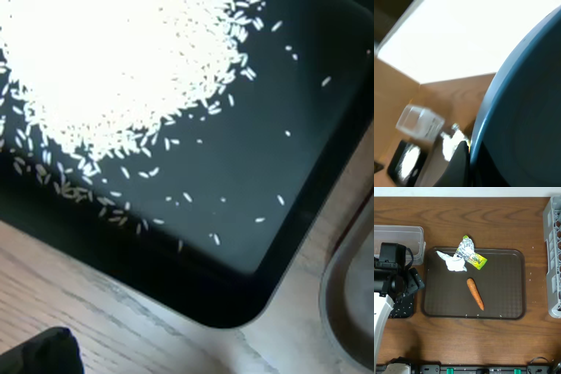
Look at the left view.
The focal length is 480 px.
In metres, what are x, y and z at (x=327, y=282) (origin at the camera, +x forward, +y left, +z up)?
(0.252, -0.076, -0.052)

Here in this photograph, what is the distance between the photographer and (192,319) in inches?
9.88

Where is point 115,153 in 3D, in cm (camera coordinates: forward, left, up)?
(27.5, 3.7, 1.8)

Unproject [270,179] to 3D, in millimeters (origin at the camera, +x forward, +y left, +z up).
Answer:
(256, -46, 4)

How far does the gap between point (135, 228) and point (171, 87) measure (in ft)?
0.26

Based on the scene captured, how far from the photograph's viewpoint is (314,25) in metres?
0.24

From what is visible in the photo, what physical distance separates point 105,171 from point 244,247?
0.09 meters

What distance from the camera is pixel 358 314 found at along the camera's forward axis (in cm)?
25.5

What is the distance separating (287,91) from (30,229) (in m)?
0.15

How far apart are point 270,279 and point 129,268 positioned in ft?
0.25

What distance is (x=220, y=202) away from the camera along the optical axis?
26.5cm

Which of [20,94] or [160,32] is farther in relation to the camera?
[20,94]

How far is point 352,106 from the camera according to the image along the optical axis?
24.0 cm

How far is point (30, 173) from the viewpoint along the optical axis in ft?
0.94

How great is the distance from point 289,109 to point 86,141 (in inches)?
4.42

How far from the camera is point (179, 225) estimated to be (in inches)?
10.71

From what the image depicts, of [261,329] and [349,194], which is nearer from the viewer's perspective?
[349,194]

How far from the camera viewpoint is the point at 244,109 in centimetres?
25.4

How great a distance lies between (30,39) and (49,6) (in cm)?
2.0

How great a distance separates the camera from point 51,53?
10.83 inches

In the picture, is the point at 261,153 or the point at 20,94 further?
the point at 20,94
